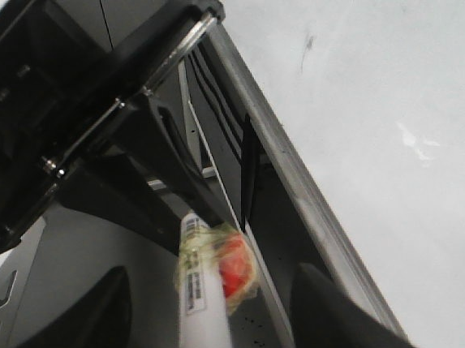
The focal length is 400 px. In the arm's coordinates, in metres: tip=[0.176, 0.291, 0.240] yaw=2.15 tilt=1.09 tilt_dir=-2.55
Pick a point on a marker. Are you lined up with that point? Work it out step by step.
Marker: at (204, 316)
Spot straight below the gripper: (218, 294)
Gap right in the picture ≈ -0.003 m
Gap up in the picture ≈ -0.009 m
Picture right, in the arm's axes = (cos(yaw), sin(yaw)) = (cos(2.15), sin(2.15)) = (-0.547, 0.837)
Picture up, in the arm's axes = (-sin(yaw), cos(yaw)) = (-0.837, -0.547)
Move = gap right × picture right + gap up × picture up = -0.003 × (-0.547, 0.837) + (-0.009) × (-0.837, -0.547) = (0.009, 0.002) m
Target = tip + move = (0.176, 0.291) + (0.009, 0.002) = (0.185, 0.293) m
Distance to move = √(0.009² + 0.002²) = 0.009 m
Lined up (within 0.02 m)? 0.009 < 0.02, so yes
